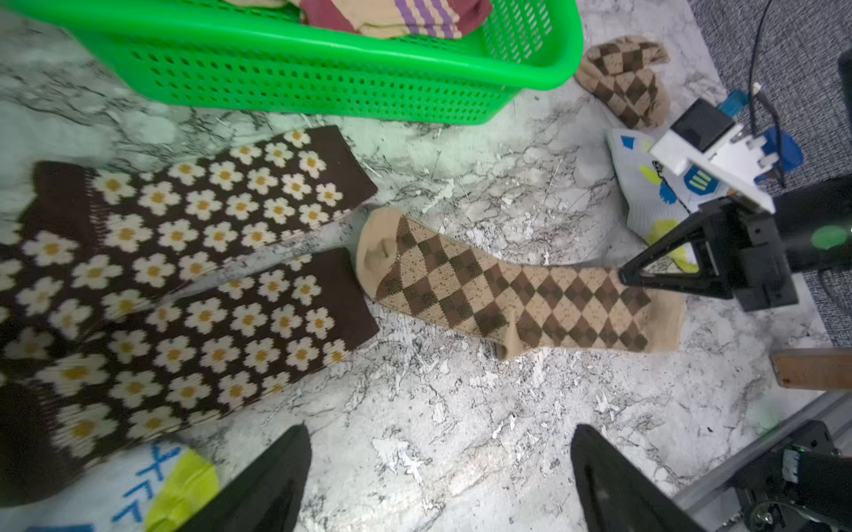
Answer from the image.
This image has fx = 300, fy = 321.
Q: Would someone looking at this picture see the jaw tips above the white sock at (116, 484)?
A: Yes.
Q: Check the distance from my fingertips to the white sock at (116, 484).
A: About 181 mm.
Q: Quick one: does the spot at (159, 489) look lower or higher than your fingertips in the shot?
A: Lower.
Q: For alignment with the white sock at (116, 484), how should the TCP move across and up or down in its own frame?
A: Left: 164 mm; down: 72 mm.
